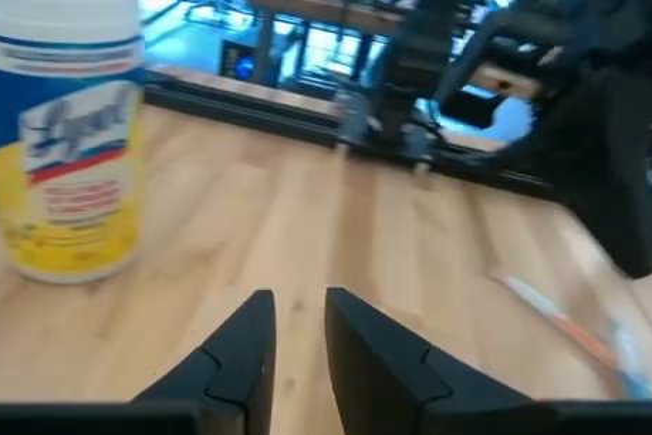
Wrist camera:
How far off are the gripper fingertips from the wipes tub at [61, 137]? about 23 cm
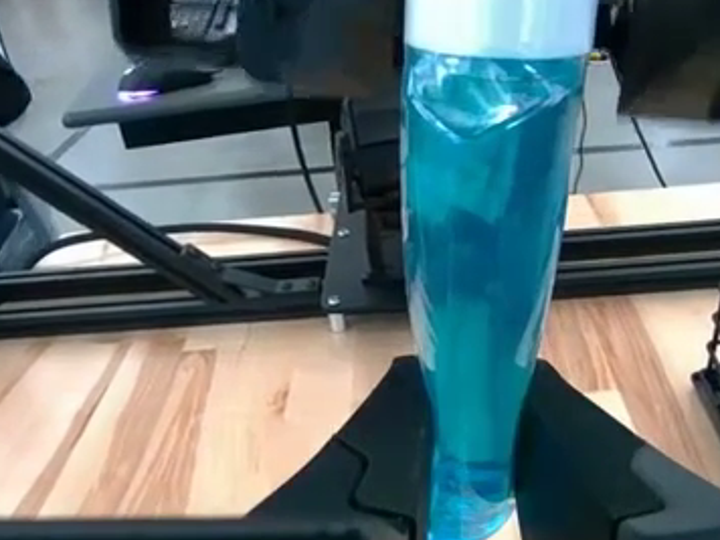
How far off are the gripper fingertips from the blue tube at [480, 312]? about 3 cm
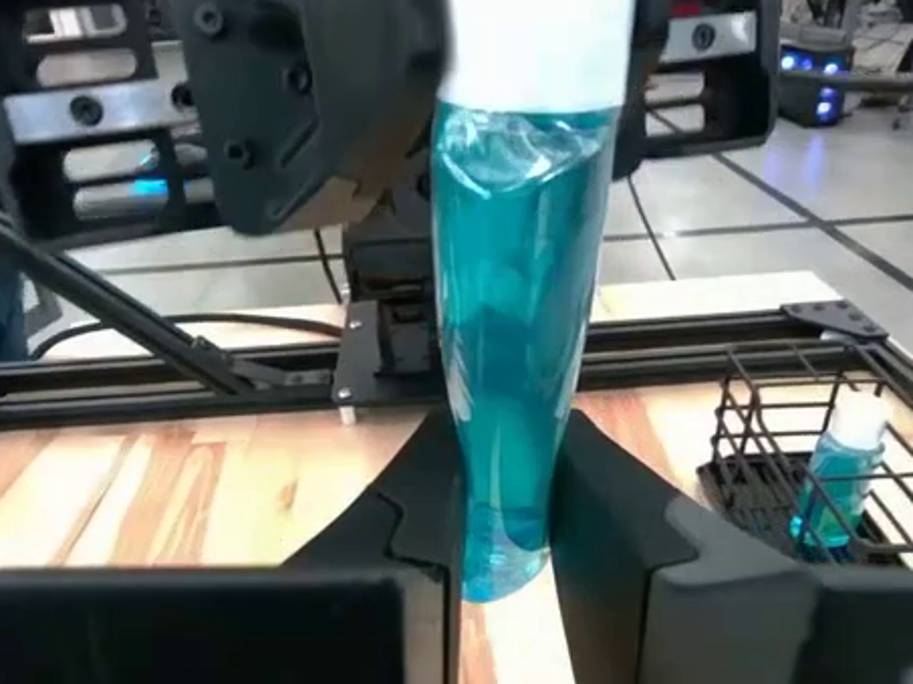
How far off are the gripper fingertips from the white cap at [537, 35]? about 6 cm
